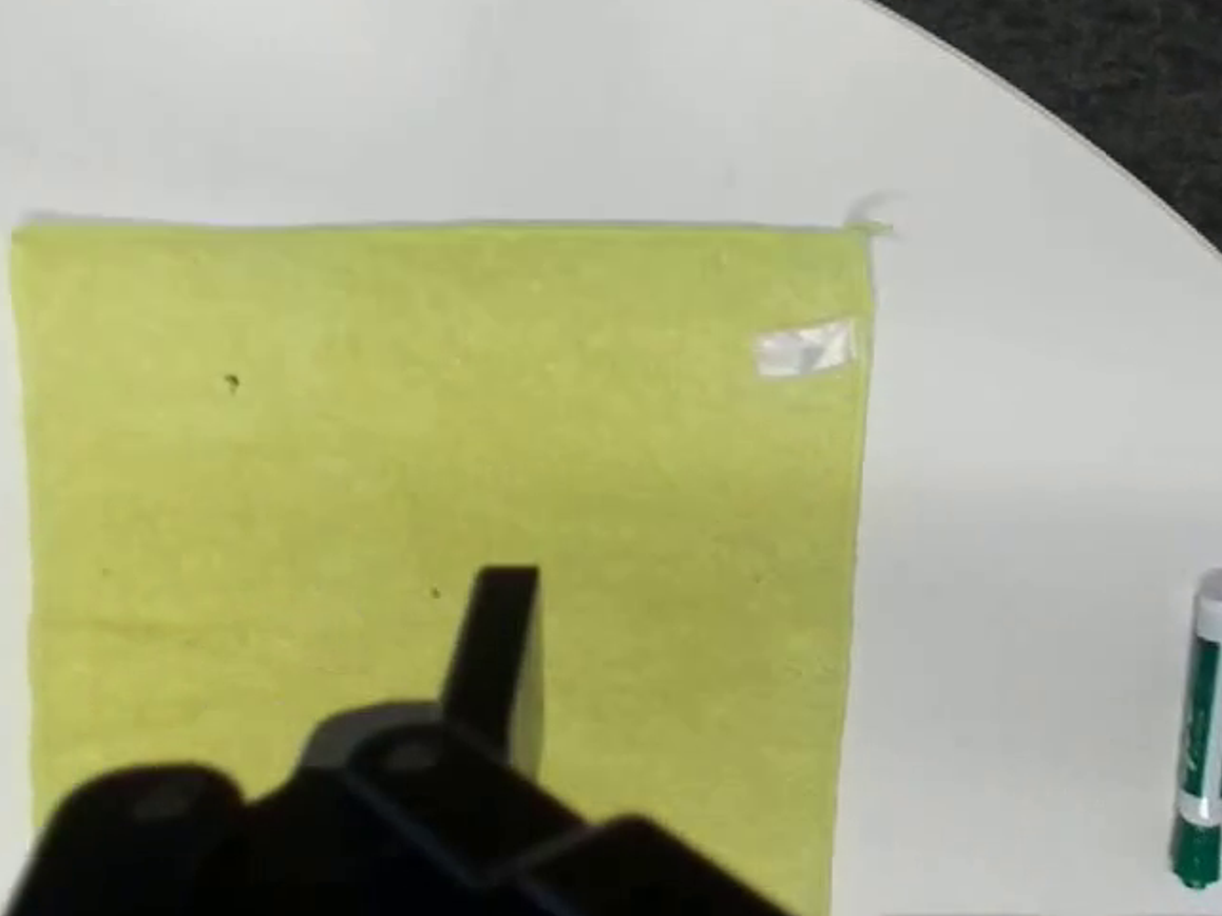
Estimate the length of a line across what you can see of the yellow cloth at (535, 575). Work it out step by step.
Physical size: about 31.5 cm
Opposite edges: (32, 574), (849, 576)
Apparent size = sqrt((849 - 32)^2 + (576 - 574)^2) = 817 px
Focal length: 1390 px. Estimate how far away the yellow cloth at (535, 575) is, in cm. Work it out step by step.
Depth = focal length * physical size / apparent size = 1390 * 31.5 / 817 = 53.6 cm
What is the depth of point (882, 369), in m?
0.528
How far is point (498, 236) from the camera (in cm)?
51.5
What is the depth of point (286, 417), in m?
0.526
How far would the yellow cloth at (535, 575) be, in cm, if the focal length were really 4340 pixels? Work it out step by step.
Depth = focal length * physical size / apparent size = 4340 * 31.5 / 817 = 167.3 cm
